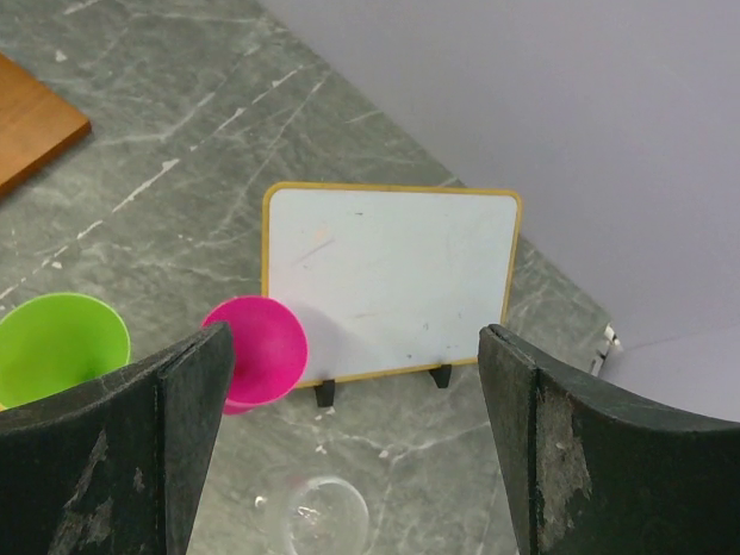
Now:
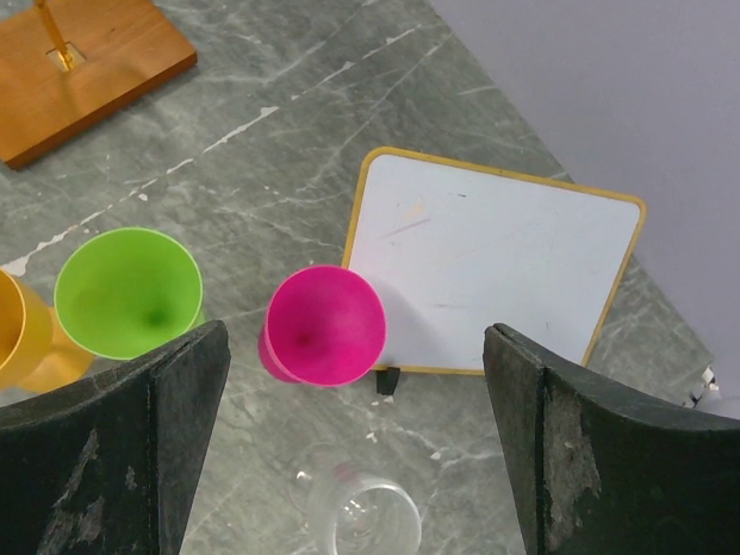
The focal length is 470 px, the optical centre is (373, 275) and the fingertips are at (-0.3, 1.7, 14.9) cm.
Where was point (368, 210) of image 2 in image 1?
[276, 241]
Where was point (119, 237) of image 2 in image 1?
[39, 306]
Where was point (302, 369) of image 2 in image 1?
[242, 396]
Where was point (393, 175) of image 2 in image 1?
[293, 206]
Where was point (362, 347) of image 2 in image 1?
[290, 365]
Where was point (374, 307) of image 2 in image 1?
[294, 327]
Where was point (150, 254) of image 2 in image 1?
[73, 317]
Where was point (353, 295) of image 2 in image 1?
[274, 320]
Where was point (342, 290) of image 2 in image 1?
[263, 316]
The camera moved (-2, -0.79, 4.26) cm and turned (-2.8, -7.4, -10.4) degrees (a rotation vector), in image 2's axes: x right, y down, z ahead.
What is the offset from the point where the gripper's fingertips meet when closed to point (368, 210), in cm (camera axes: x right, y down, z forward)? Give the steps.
Match in image 1: (276, 241)
Lens distortion: small
With the camera's turn undone = (276, 241) rotated by (2.8, 7.4, 10.4) degrees = (347, 207)
Shift in x = 347 - 368 = -21 px
Pixels from centre = 347 - 373 = -26 px
Depth = (focal length * move right - pixels from centre * move ahead) / shift = (470 * (-2) - (-26) * 4.26) / (-21) = (-940 - (-110.76)) / (-21) = -829.24 / (-21) = 39.5 cm
Right of the camera = (x - centre x) * depth / focal length = (368 - 373) * 39.5 / 470 = -0.4 cm
Down from the camera = (y - centre y) * depth / focal length = (210 - 275) * 39.5 / 470 = -5.5 cm
Offset = (right, down, depth) - fingertips = (-0.4, -5.5, 39.5) - (-0.3, 1.7, 14.9) = (-0.1, -7.2, 24.6) cm
Would the fingertips close on that exact spot? no
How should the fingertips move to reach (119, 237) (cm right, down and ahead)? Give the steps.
Match in image 1: (39, 306)
Lens distortion: small
With the camera's turn undone = (39, 306) rotated by (2.8, 7.4, 10.4) degrees = (124, 231)
Shift in y = 231 - 237 = -6 px, too small to triangulate
Depth by eye ~ 29.6 cm
Right of the camera ~ -16.2 cm
Down from the camera ~ -2.4 cm
Offset = (right, down, depth) - fingertips = (-16.2, -2.4, 29.6) - (-0.3, 1.7, 14.9) = (-15.9, -4.1, 14.7) cm
Would the fingertips close on that exact spot? no
